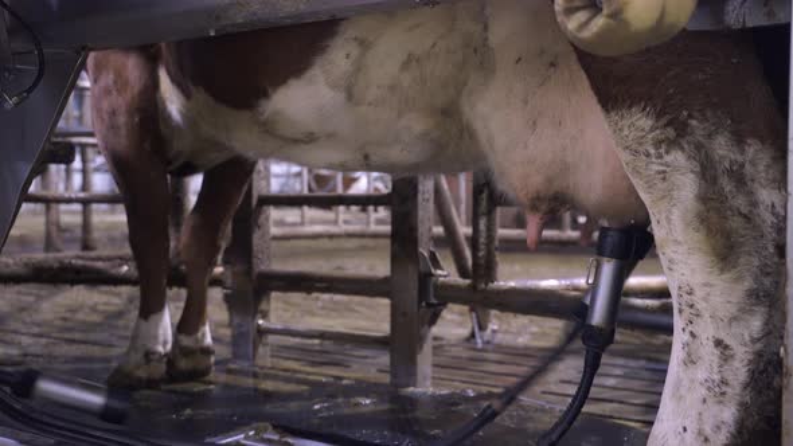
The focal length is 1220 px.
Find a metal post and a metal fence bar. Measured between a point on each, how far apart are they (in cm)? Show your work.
Metal post: at (409, 281), depth ~ 311.9 cm
Metal fence bar: at (324, 199), depth ~ 339.3 cm
Offset in the image plane ~ 31.6 cm
Depth offset = 339.3 - 311.9 = 27.4 cm
Distance = sqrt(offset in the image plane**2 + depth offset**2) = sqrt(31.6**2 + 27.4**2) = 41.8 cm
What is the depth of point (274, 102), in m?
2.519
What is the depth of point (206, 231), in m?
3.252
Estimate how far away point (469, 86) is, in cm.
233.3
